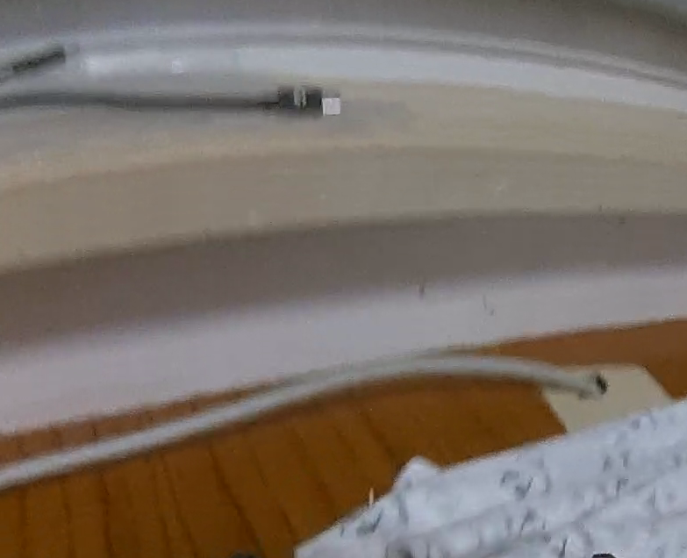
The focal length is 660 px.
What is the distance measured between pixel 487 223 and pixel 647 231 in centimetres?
10.5

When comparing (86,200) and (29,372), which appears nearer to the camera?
(86,200)

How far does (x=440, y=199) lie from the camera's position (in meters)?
0.222

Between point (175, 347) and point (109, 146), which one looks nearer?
point (109, 146)

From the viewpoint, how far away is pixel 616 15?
364mm

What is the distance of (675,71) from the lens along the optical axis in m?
0.405

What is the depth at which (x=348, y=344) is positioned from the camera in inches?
11.22

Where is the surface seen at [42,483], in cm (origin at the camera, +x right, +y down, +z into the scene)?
(-11.0, 6.8, 21.2)

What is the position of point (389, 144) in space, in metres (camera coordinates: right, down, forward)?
(0.014, -0.044, 0.212)

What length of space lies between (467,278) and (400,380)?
0.055 metres

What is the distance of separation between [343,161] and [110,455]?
0.433 ft

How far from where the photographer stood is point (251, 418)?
253 millimetres

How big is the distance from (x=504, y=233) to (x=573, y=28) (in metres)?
0.161

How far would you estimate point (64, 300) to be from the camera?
0.228m

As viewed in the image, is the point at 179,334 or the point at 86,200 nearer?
the point at 86,200

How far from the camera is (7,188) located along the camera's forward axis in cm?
16.7

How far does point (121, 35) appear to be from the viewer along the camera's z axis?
271 mm

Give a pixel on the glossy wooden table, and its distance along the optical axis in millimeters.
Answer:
[148, 502], 210 millimeters
